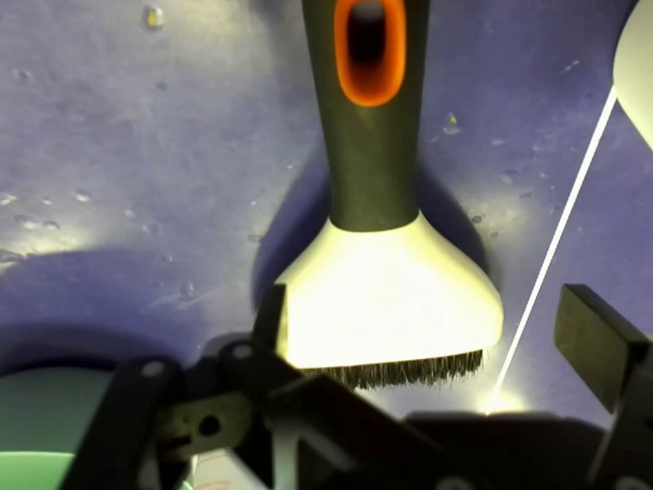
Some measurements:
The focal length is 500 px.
The range from the camera to point <216, 367> is 11.3cm.
The z-distance from the camera to point <15, 115> is 18.6cm.
From point <15, 115> to point <618, 36> it is 21.9cm.
In this image, the depth of point <352, 396> is roughly 9.2cm.
From where the picture was taken, point <262, 199> is about 22.5cm away.
